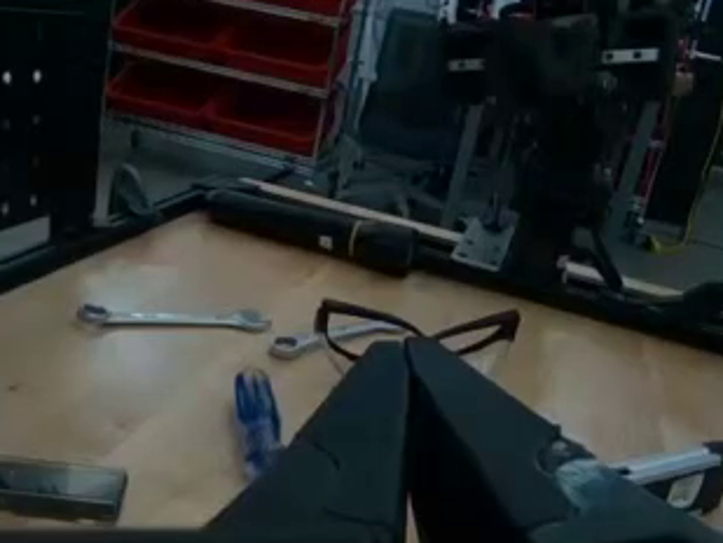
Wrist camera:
### which is nearer, point [614, 532] or point [394, 125]
Tell me briefly.
Point [614, 532] is nearer.

### What depth does the camera see point [361, 197] at (m)? Tell me briefly.
3.86 m from the camera.

### Find the distance between point [181, 19] and point [291, 40]. Give it in m. Tell me briefly.
About 0.57 m.

### Estimate the distance between the camera and point [253, 375]. Give it in m. Tell me briefly.
Around 0.47 m.

